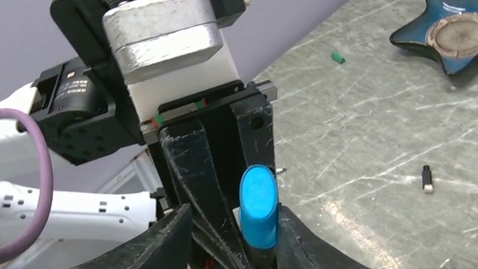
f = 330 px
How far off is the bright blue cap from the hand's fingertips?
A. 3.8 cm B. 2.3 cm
B
